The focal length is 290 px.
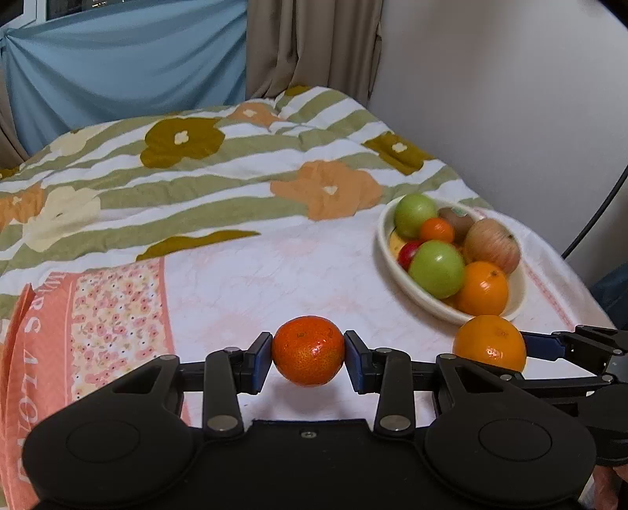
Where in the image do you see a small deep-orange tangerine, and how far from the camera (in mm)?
(308, 350), 130 mm

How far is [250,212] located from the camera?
0.607 metres

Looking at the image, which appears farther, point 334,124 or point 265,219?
point 334,124

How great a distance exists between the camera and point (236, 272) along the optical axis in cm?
28.2

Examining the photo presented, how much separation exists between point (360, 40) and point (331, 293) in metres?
1.376

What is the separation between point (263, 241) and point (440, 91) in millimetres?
1085

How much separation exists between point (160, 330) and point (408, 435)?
230 millimetres

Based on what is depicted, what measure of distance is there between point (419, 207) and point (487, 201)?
85.7 cm

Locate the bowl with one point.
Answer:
[416, 292]

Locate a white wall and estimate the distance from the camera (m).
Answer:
(510, 98), 0.672 m

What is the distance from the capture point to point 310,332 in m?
0.136

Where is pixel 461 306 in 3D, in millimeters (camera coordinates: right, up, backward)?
(150, -33, -260)

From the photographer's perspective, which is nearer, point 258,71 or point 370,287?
point 370,287

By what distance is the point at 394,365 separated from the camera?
0.097 meters

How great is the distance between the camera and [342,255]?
312 mm

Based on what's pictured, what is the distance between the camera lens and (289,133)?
2.707 ft

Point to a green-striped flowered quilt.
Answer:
[196, 169]

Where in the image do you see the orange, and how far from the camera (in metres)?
(490, 343), 0.159 metres

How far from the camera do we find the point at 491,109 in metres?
0.759

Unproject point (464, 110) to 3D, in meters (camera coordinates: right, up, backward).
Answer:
(0.588, 0.617, -0.862)

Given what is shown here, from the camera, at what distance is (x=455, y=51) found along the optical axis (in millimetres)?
764

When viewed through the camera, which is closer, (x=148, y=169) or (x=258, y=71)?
(x=148, y=169)
